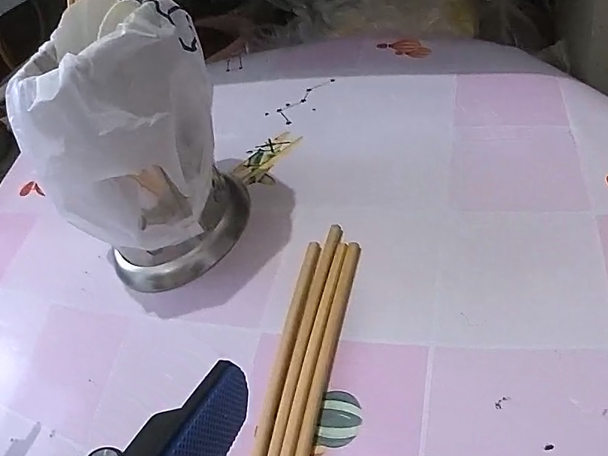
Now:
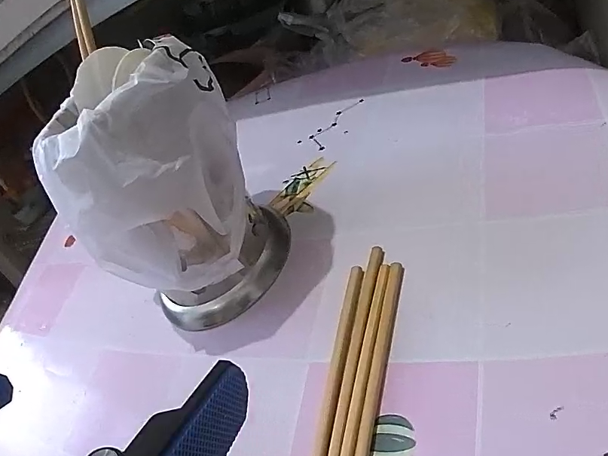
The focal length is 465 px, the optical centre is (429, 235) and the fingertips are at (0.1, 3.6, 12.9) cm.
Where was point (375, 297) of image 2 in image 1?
[331, 275]
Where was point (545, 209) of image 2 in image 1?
[505, 206]
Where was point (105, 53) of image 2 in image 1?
[94, 0]
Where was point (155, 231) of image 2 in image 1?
[121, 185]
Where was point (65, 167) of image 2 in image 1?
[40, 110]
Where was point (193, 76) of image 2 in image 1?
[178, 34]
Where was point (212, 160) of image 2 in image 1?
[185, 121]
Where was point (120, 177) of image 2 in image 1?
[96, 126]
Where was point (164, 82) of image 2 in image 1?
[151, 36]
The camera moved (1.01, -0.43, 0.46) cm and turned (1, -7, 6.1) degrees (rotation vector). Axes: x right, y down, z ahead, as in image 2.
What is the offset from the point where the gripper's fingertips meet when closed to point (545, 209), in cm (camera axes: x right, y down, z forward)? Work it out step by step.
Match in image 1: (505, 206)
Lens distortion: too large to triangulate
Depth by eye ≈ 29.4 cm
Right of the camera ≈ 7.5 cm
Down from the camera ≈ -1.7 cm
Offset = (right, down, depth) - fingertips = (7.5, -1.7, 29.4) - (0.1, 3.6, 12.9) = (7.4, -5.3, 16.5) cm
Is that point where the fingertips would close? no
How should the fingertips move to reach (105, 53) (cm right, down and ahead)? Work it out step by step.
Match in image 1: (94, 0)
Lens distortion: too large to triangulate
Depth by eye ≈ 20.4 cm
Right of the camera ≈ -18.7 cm
Down from the camera ≈ -10.4 cm
Offset = (right, down, depth) - fingertips = (-18.7, -10.4, 20.4) - (0.1, 3.6, 12.9) = (-18.8, -14.0, 7.5) cm
Is that point where the fingertips would close? no
